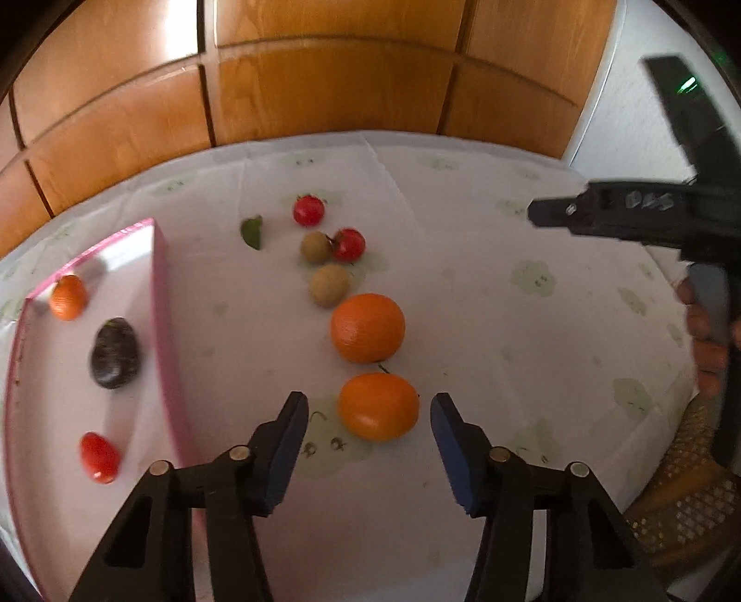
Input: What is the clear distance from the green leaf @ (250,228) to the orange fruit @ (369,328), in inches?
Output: 4
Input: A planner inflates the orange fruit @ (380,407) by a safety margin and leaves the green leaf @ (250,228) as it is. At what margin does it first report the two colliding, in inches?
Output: 6
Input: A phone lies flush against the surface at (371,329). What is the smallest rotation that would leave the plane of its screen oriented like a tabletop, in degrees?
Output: 31
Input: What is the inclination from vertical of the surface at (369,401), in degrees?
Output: 76
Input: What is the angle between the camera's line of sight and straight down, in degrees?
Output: 38
